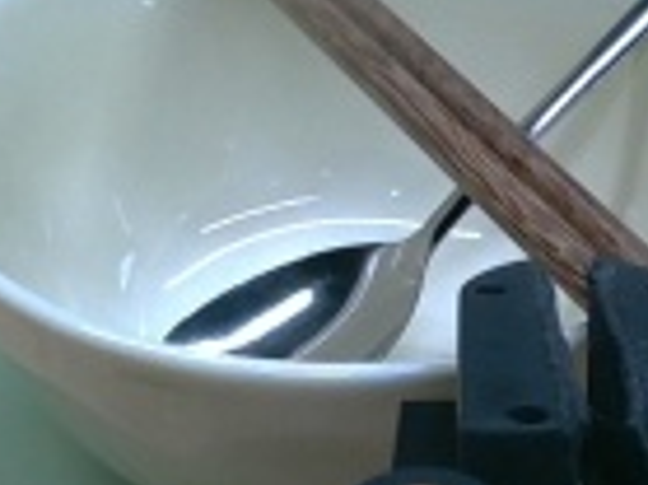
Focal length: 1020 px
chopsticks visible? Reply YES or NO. YES
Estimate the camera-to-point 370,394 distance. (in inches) Seen from the camera, point 370,394 lies at a depth of 4.1 inches.
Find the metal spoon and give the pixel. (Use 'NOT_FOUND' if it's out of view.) 300,305
